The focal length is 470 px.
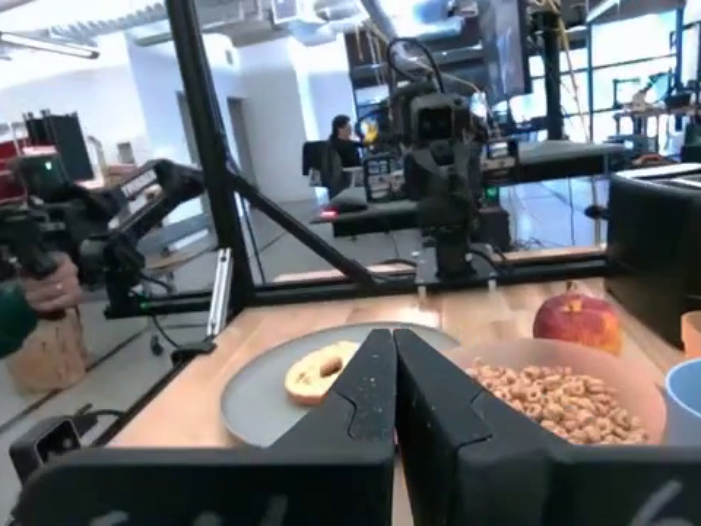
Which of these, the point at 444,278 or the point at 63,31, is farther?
the point at 63,31

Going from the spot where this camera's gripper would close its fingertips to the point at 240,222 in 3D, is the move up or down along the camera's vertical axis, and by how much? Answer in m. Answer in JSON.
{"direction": "up", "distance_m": 0.086}

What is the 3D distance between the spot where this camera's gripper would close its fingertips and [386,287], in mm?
666

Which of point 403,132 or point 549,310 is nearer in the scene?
point 549,310

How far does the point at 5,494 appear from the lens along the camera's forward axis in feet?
5.742

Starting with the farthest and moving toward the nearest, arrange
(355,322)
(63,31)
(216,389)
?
1. (63,31)
2. (355,322)
3. (216,389)

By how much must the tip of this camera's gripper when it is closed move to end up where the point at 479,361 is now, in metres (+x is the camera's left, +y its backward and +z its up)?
(-0.101, -0.298, -0.065)

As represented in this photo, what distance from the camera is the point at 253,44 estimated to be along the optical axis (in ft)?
15.761

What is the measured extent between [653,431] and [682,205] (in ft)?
0.847

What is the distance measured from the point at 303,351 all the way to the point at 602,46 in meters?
4.846

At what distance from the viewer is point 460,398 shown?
2.80 inches

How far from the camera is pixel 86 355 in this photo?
108.80 inches

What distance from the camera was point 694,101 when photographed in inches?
161.84

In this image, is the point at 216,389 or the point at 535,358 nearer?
the point at 535,358

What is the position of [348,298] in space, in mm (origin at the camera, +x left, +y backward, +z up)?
(3, -789, -60)

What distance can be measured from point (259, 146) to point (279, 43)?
105.0 centimetres

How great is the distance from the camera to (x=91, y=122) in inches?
174.65

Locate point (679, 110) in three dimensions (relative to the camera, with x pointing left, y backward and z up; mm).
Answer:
(-2914, -4155, 1350)

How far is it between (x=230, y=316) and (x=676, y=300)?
619 mm

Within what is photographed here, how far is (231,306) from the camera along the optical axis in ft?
2.662

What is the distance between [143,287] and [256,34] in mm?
4557

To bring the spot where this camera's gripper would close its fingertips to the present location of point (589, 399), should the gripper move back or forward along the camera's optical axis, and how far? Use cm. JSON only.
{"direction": "forward", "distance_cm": 23.8}

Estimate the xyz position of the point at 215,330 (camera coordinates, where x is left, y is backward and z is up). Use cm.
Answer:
(20.7, -72.5, -10.4)

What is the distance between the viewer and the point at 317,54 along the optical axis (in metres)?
4.792

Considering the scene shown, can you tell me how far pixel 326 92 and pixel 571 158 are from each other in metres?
4.124

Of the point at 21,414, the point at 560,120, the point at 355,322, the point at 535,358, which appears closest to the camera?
the point at 535,358

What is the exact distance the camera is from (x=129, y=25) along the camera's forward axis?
4.312m
